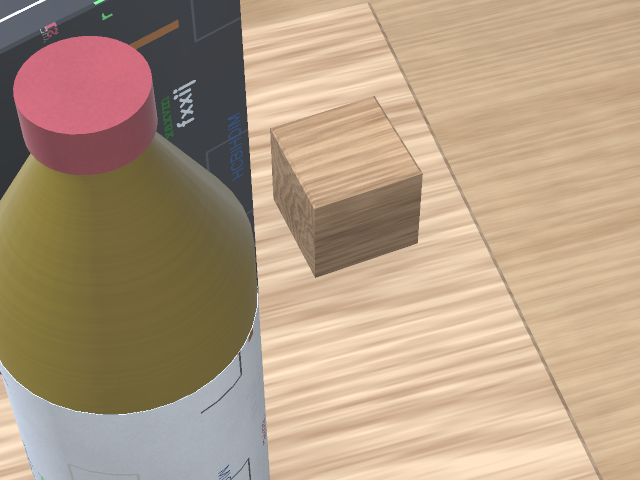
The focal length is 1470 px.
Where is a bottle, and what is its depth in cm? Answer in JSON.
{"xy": [124, 286], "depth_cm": 33.5}
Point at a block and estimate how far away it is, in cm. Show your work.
Location: (346, 185)
Edges: (323, 112), (372, 258)
Apparent size = sqrt((372 - 323)^2 + (258 - 112)^2) = 154 px
Real size: about 5.6 cm
Distance from the camera = focal length * real size / apparent size = 1470 * 5.6 / 154 = 53.5 cm
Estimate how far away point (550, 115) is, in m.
1.493
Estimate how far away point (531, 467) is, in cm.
48.0
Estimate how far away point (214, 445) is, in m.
0.385
